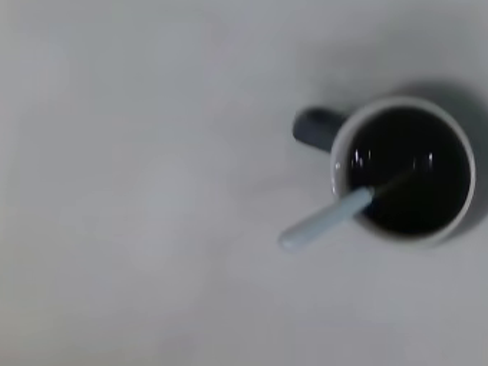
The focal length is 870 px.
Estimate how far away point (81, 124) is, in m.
0.627
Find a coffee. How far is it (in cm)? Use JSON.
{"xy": [405, 138], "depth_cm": 50.0}
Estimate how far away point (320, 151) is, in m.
0.573
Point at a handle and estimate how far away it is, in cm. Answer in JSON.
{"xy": [316, 127], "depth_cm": 54.3}
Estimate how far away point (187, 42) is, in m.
0.595
